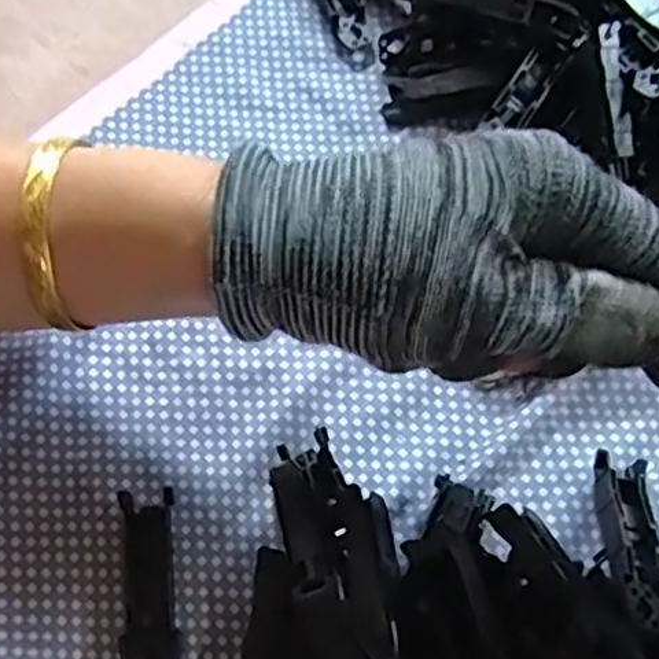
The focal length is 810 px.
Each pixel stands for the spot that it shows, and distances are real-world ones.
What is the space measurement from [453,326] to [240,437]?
12.2 centimetres

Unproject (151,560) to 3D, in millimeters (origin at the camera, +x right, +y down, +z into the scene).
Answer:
(-60, 78, 266)

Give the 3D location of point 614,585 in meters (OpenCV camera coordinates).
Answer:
(0.089, 0.080, 0.248)

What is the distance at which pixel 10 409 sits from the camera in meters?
0.287

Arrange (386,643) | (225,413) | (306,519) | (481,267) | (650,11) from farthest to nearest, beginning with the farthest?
(650,11), (225,413), (306,519), (386,643), (481,267)

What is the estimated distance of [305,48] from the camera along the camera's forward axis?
372 mm

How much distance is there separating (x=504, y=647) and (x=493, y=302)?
0.093 meters

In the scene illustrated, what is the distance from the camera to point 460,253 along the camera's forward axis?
18.8 cm

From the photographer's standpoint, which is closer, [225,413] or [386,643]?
[386,643]

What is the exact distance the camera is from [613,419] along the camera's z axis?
0.300 m

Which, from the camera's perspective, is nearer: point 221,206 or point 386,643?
point 221,206

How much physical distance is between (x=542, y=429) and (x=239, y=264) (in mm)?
151

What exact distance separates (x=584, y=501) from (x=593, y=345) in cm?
10.2

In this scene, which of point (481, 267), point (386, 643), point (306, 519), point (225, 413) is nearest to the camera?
point (481, 267)

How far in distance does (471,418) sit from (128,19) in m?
0.224

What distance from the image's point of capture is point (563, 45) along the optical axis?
34.2cm

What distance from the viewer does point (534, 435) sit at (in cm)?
29.6

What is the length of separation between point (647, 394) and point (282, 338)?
0.450ft

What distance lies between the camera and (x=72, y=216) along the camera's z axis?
0.715ft

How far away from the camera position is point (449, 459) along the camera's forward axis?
29.1cm

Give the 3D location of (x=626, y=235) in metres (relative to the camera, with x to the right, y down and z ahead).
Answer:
(0.071, -0.021, 0.202)

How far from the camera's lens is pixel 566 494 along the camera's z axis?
28.5cm

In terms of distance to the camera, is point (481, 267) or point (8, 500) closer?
point (481, 267)
